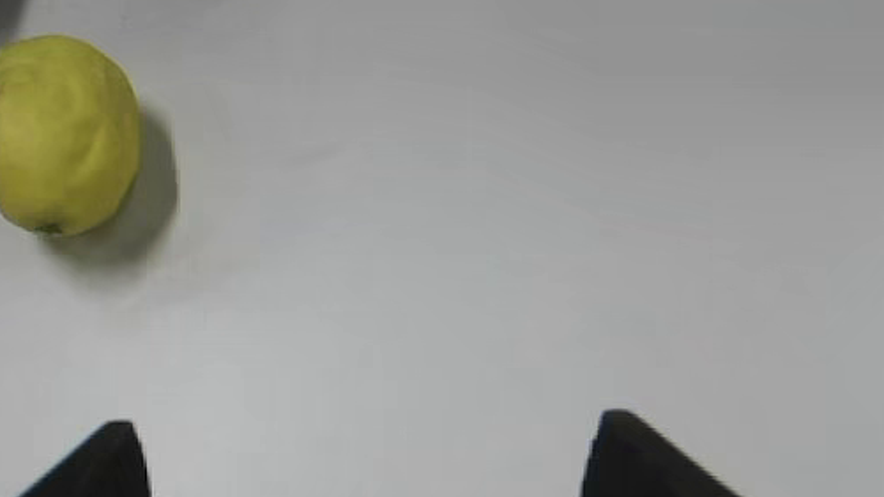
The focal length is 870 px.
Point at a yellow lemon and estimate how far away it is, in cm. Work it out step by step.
Position in the image: (57, 131)
Endpoints: (55, 36), (55, 236)
Size in pixels = 236 − 36 = 200 px
Real size ≈ 8.0 cm
Depth = focal length × real size / size in pixels = 870 × 8.0 / 200 = 34.8 cm
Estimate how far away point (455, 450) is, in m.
0.328
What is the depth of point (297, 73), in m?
0.408
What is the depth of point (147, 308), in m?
0.370
